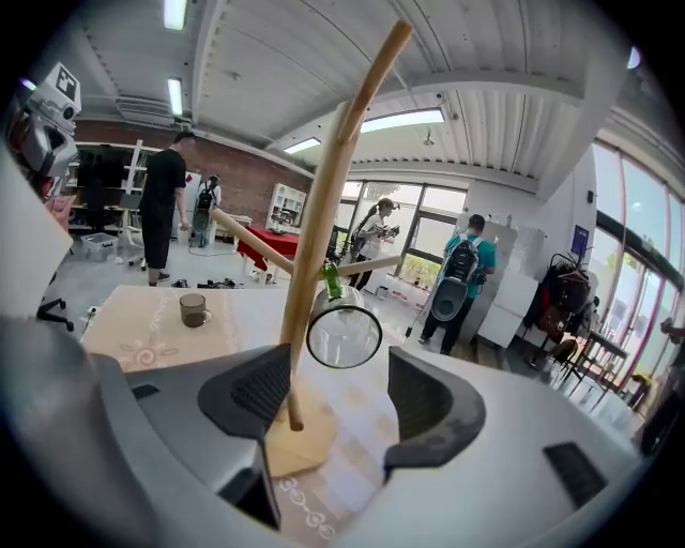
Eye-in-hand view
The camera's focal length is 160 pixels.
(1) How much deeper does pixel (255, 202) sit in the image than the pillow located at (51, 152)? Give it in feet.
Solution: can't see any pillow
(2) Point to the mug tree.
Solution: (320, 213)
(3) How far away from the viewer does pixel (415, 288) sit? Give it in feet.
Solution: 9.2
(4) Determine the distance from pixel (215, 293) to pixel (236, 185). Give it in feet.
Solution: 15.0
